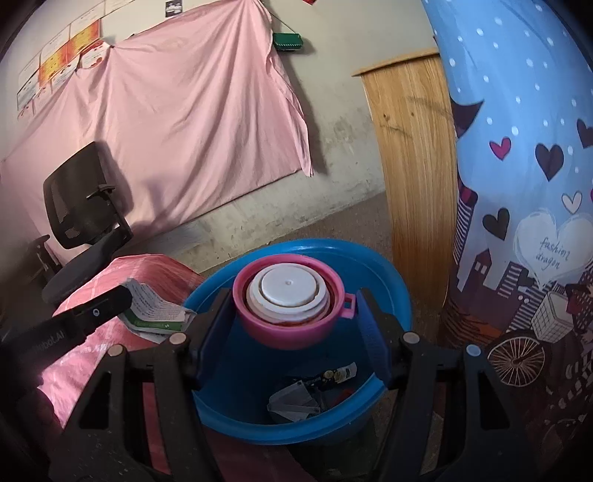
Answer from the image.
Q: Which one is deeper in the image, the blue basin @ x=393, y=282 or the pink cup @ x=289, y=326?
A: The farther one is the blue basin.
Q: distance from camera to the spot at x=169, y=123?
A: The depth is 90.0 centimeters.
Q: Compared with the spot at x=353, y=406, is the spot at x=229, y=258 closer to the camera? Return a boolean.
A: false
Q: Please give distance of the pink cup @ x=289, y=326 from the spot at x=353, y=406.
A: About 8.2 centimeters apart.
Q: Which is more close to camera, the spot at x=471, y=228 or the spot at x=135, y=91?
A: The spot at x=471, y=228 is closer.
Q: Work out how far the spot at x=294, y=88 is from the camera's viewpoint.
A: The camera is 104.5 centimeters from the spot at x=294, y=88.
